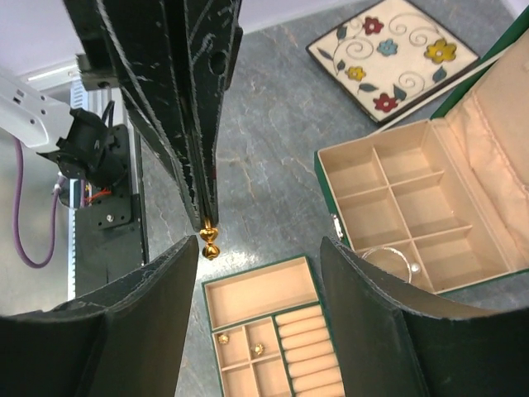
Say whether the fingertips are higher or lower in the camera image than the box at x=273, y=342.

Higher.

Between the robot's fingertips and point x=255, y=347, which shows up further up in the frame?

The robot's fingertips.

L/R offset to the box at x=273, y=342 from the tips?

1.6 centimetres to the right.

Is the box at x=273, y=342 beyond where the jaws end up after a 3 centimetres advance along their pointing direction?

Yes.

